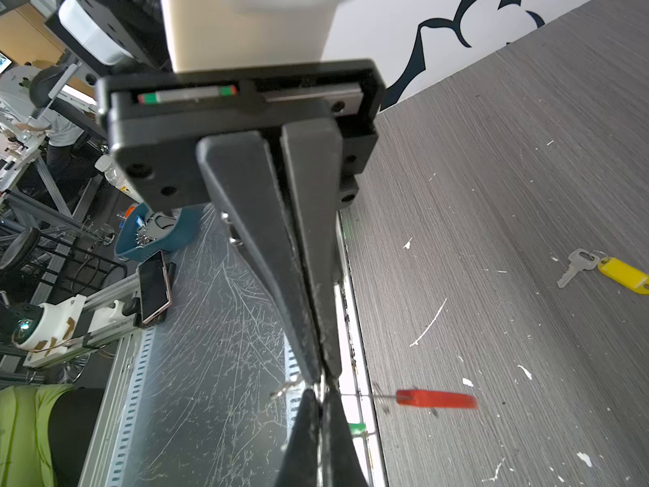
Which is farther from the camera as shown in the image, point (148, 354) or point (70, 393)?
point (70, 393)

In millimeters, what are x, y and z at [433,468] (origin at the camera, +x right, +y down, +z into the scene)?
(119, 230, 298)

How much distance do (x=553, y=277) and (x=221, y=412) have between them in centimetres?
50.3

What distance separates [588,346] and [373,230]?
0.293 meters

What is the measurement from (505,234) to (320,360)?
385 mm

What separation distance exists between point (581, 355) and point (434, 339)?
144mm

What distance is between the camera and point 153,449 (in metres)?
0.459

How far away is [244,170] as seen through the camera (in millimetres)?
81

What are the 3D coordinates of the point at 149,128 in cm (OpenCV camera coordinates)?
(-5.0, -3.1, 7.8)

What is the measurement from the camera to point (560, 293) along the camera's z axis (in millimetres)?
322

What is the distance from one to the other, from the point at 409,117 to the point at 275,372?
0.514 m

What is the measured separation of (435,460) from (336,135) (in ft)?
1.156

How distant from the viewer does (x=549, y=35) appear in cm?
49.9

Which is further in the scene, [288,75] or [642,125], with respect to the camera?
[642,125]

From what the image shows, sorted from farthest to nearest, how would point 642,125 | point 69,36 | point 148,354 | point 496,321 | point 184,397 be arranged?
point 148,354, point 184,397, point 642,125, point 496,321, point 69,36

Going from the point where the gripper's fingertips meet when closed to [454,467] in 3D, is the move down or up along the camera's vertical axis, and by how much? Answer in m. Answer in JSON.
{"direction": "down", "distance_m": 0.172}

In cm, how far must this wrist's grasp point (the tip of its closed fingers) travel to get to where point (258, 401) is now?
38.2

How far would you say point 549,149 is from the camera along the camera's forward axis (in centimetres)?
40.4

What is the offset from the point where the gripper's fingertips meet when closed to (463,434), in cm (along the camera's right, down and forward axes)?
(15.6, 14.5, 20.7)

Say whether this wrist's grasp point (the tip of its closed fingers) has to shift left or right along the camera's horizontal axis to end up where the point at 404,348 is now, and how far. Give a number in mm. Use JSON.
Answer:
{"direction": "right", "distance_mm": 110}

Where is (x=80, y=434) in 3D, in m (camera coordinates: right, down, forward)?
(-0.550, 0.402, 0.597)

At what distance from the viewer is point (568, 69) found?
0.451 metres

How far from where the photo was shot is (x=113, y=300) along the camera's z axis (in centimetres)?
72.3

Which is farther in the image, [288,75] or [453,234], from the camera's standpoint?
[453,234]

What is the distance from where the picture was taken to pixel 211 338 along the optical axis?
0.517m

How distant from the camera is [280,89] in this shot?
0.321ft

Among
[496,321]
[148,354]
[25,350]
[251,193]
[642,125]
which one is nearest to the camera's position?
[251,193]
